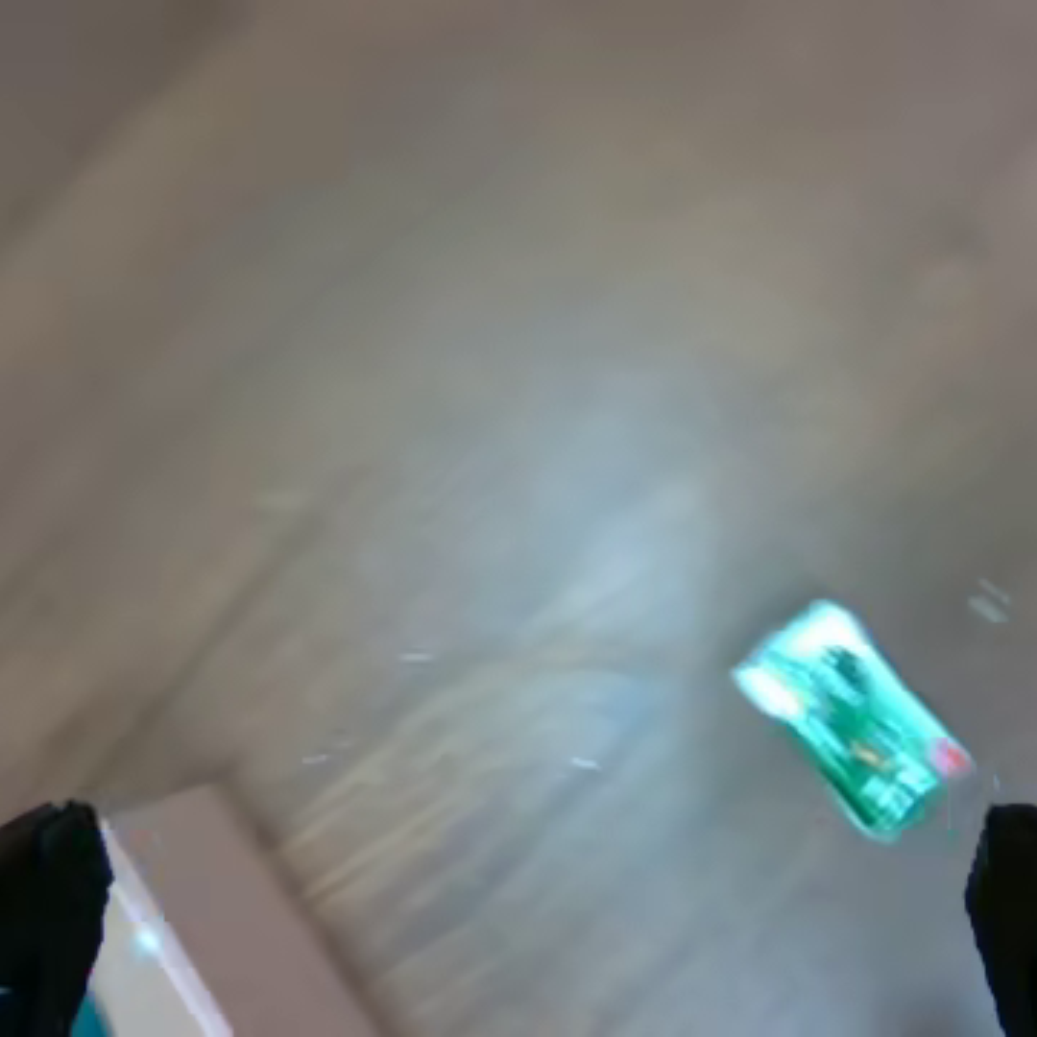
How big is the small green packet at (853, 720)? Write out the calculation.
True size ≈ 9.5 cm
Opposite edges: (776, 628), (924, 805)
Apparent size = √((924 - 776)² + (805 - 628)²) = 231 px
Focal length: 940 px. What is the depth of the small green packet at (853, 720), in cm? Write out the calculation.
Distance = focal length · true size / apparent size = 940 · 9.5 / 231 = 38.7 cm
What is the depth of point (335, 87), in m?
0.510
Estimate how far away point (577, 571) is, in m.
0.460
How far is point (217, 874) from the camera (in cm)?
43.0
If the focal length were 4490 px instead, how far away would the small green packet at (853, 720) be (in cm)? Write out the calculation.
Distance = focal length · true size / apparent size = 4490 · 9.5 / 231 = 184.7 cm
